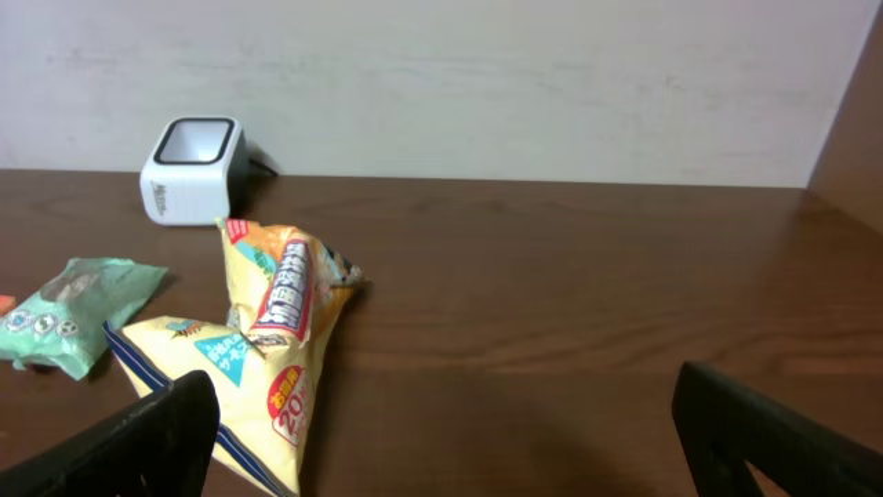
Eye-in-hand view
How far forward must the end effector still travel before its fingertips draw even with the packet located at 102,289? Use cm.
The packet located at 102,289: 21.3 cm.
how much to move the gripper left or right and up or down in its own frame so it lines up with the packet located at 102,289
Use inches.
It's 9.9 in left and 3.7 in down in the gripper's frame.
